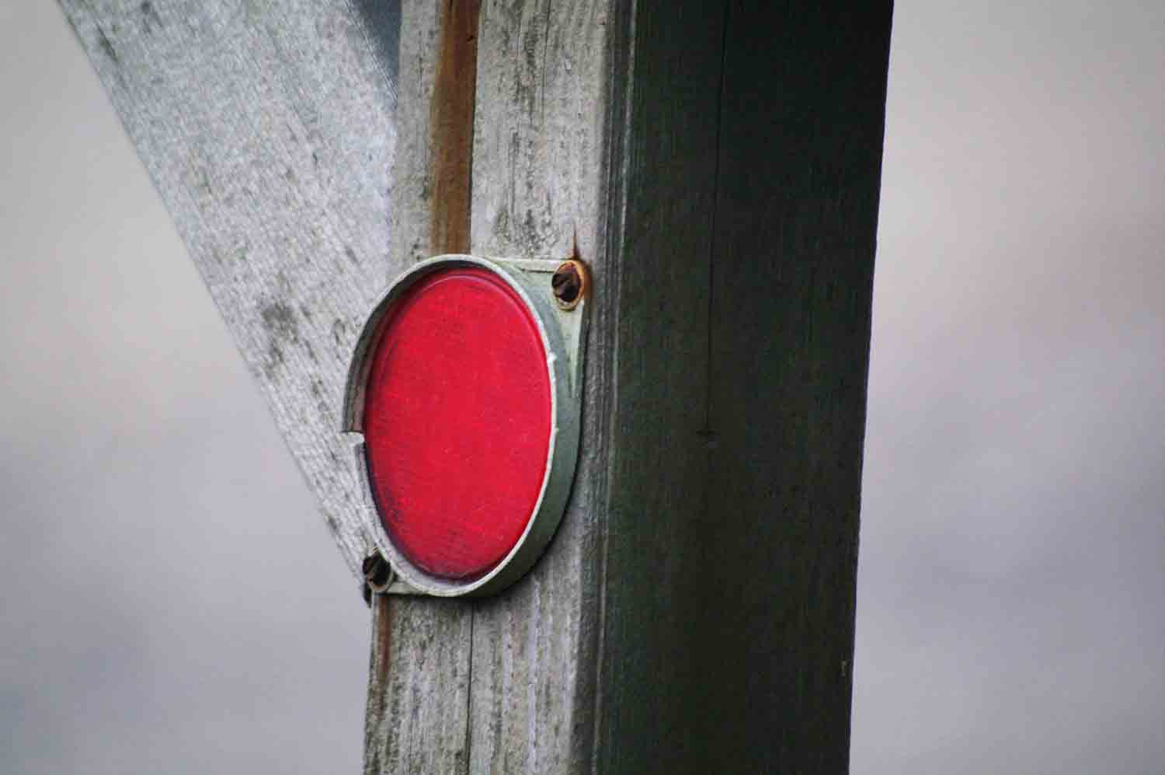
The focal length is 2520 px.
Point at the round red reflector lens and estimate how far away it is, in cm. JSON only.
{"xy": [457, 420], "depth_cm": 61.7}
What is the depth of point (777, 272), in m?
0.651
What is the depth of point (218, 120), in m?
0.744
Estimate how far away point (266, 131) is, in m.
0.729
